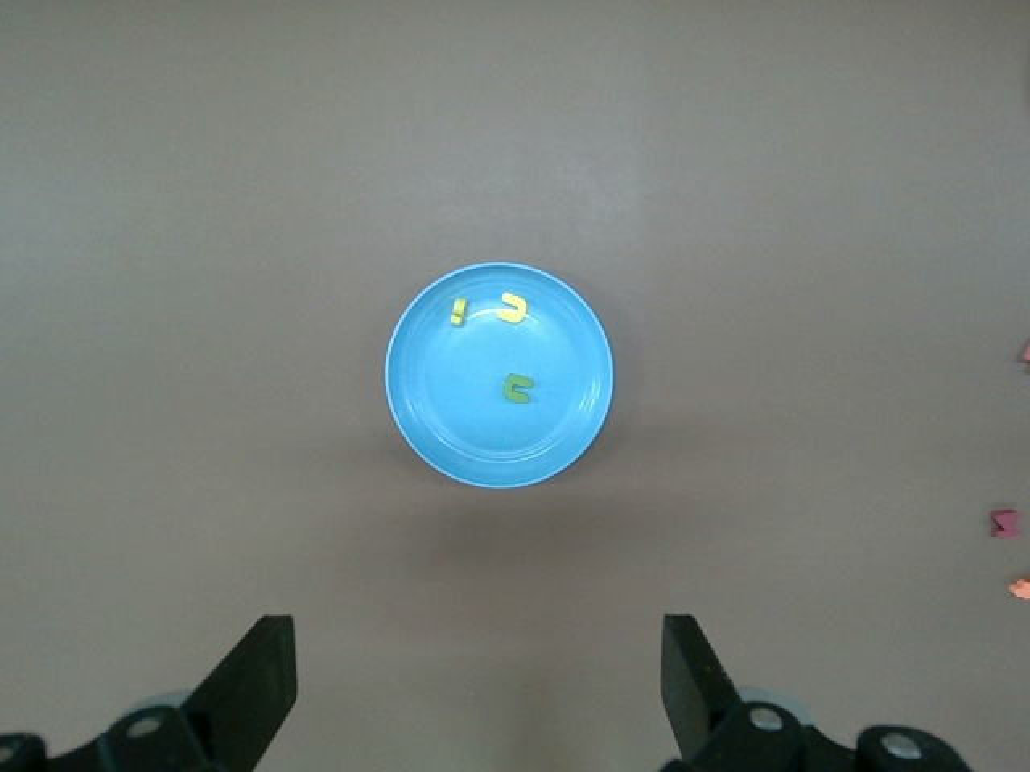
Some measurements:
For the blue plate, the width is 8 in.
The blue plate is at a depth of 22 in.
